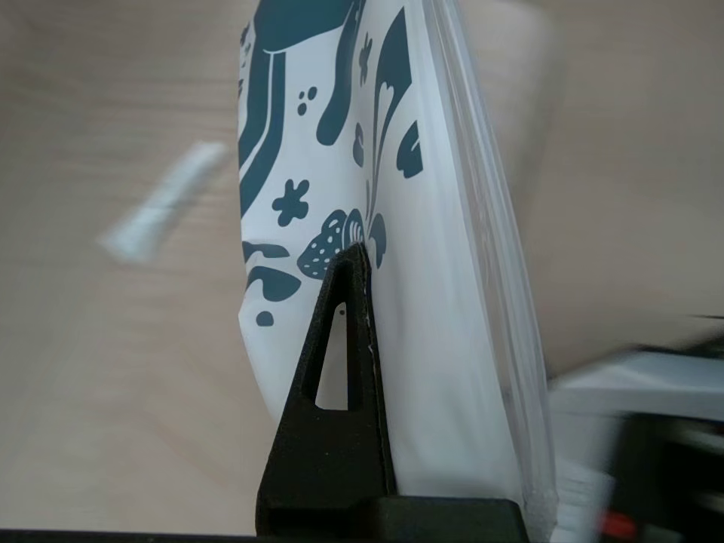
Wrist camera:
Q1. I'm trying to figure out if point column 254, row 164 or the tube at column 162, row 207 is closer to the camera. Which?
A1. point column 254, row 164

Q2. Which of point column 16, row 270 and point column 272, row 285 is at the front, depth-wise?
A2. point column 272, row 285

Q3. How far from the camera would you say point column 164, row 465 is? Answer in inches. Just the number.
A3. 7.6

Q4. Give the depth of point column 178, row 142 relative to the camera. Answer in inches. Just the number.
A4. 10.5

Q5. In this picture, how far from the camera is point column 182, row 305? Answer in inches. Just the number.
A5. 8.8

